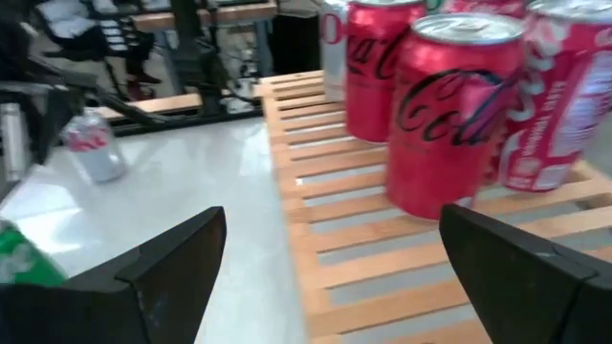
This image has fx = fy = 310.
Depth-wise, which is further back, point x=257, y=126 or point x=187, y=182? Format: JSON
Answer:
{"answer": "point x=257, y=126"}
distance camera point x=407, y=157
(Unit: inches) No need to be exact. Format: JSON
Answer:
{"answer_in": 8}
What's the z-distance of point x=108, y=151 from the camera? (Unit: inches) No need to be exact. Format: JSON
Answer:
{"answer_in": 21}
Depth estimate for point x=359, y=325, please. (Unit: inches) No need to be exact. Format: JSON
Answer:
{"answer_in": 7}
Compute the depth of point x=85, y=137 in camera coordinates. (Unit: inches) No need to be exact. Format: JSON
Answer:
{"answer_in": 20}
